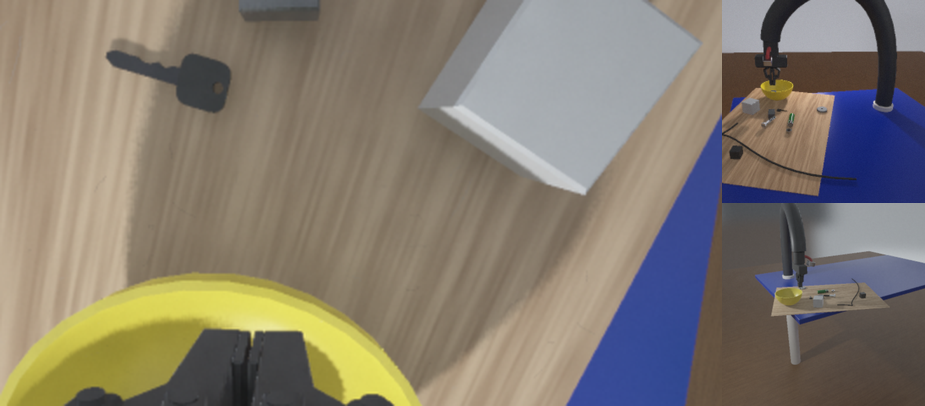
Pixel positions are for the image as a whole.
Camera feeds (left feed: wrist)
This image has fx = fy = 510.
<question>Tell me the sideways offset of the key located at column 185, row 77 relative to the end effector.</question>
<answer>left 3.0 cm</answer>
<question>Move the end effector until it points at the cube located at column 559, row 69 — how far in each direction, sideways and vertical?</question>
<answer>right 8.2 cm; up 7.1 cm</answer>
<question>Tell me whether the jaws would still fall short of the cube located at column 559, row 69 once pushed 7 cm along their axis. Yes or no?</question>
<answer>no</answer>
